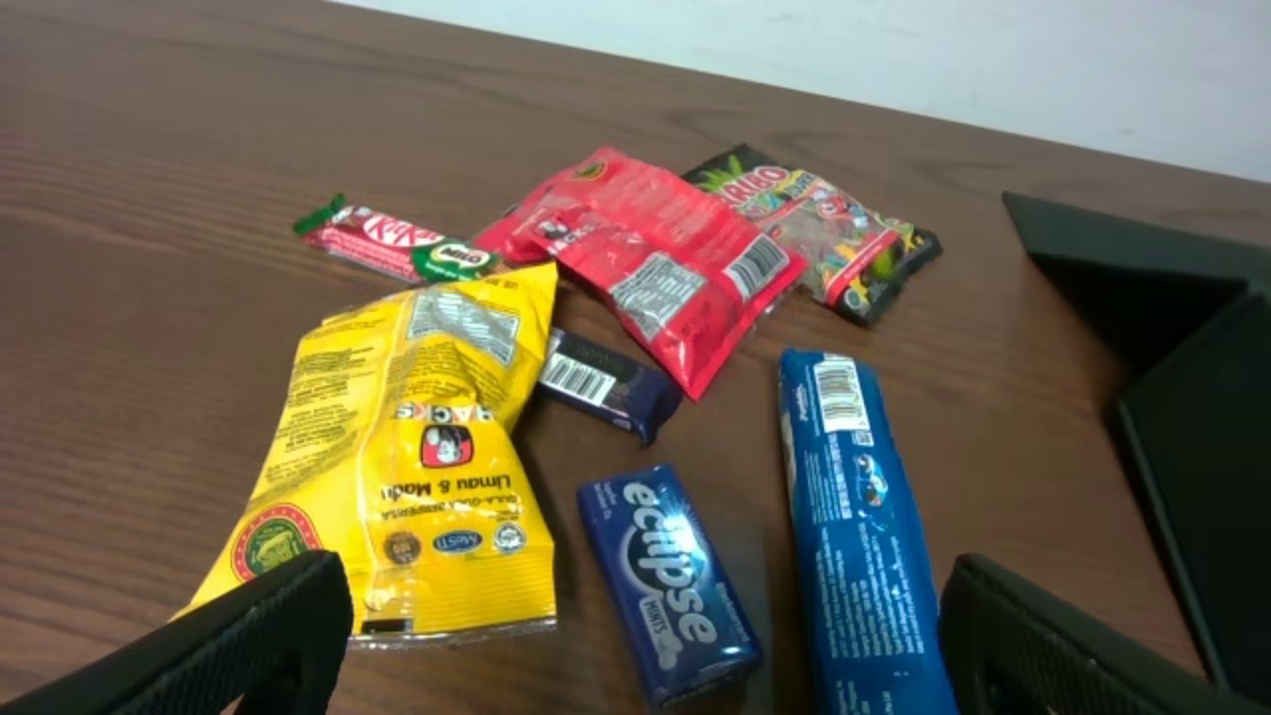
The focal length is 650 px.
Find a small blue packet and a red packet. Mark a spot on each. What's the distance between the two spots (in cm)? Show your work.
Small blue packet: pixel (690, 636), depth ≈ 20.4 cm
Red packet: pixel (690, 275), depth ≈ 31.1 cm
Gap in the image plane ≈ 12.8 cm
Depth gap = 31.1 - 20.4 = 10.7 cm
Straight-line distance = sqrt(gap in the image plane^2 + depth gap^2) = sqrt(12.8^2 + 10.7^2) = 16.7 cm
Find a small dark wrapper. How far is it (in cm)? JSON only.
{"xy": [592, 378], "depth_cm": 28.0}
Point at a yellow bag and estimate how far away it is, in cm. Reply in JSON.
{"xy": [390, 485], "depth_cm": 20.3}
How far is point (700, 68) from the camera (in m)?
0.582
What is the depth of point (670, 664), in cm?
19.8
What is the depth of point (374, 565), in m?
0.193
